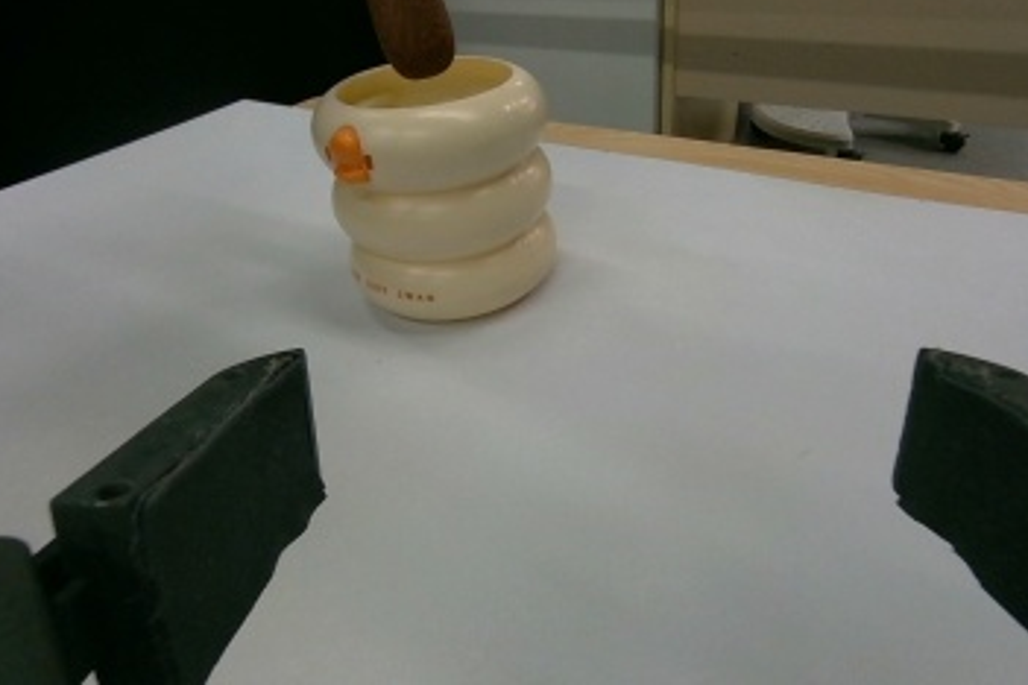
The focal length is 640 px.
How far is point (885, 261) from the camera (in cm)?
31.5
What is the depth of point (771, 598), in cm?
18.0
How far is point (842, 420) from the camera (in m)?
0.232
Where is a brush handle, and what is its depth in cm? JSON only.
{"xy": [411, 16], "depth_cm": 25.3}
